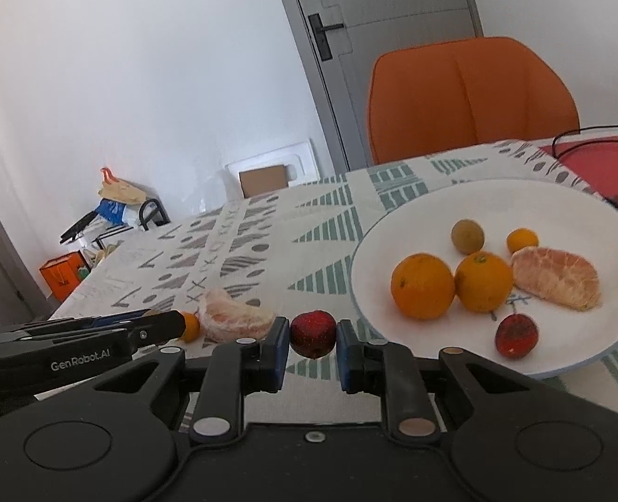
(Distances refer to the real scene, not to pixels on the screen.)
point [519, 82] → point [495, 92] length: 63 mm
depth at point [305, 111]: 1581 mm
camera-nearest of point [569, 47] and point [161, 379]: point [161, 379]
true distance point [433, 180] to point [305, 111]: 1342 mm
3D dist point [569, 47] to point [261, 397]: 1197 mm
